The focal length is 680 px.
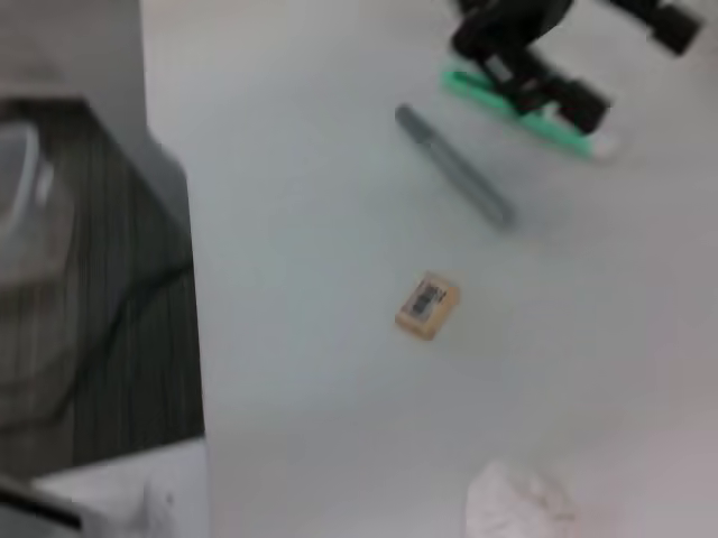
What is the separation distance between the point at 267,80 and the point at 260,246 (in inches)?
6.06

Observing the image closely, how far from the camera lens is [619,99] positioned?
0.438 m

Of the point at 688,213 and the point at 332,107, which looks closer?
the point at 688,213

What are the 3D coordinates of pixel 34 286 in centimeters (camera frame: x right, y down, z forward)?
(-73.9, 3.5, 152.7)

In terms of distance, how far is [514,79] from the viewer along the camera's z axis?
1.045ft

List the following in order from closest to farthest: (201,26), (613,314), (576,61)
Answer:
(613,314) → (576,61) → (201,26)

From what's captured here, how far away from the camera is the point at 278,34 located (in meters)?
0.539

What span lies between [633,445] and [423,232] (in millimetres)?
164

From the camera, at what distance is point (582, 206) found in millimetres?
399

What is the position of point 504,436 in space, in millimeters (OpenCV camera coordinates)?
(67, 81, 333)

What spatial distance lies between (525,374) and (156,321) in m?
1.190

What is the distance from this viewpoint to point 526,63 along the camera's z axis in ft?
1.030

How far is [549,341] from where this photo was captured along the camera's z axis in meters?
0.356

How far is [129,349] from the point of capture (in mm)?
1393

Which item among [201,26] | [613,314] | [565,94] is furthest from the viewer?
[201,26]

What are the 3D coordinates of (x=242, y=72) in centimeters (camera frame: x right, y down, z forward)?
(-9.4, -15.1, 52.1)

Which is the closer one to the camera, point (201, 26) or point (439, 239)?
point (439, 239)

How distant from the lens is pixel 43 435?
1.319 meters

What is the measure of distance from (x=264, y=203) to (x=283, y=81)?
11.6 cm

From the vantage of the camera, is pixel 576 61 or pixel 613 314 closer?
pixel 613 314

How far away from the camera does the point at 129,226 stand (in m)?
1.575

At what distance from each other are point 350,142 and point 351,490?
232 mm
